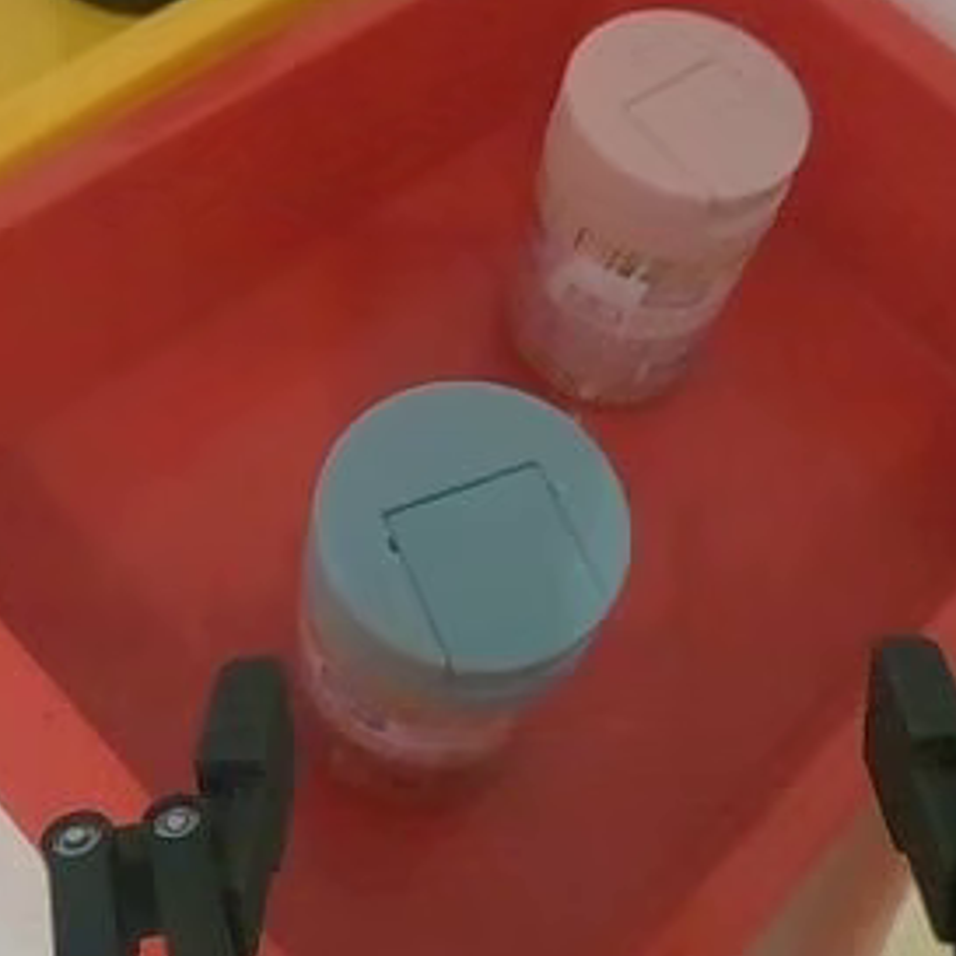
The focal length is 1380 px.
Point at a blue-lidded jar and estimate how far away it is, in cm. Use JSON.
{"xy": [467, 572], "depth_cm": 20.4}
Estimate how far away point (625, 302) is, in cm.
27.8
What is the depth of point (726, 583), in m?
0.301
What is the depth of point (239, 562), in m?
0.285
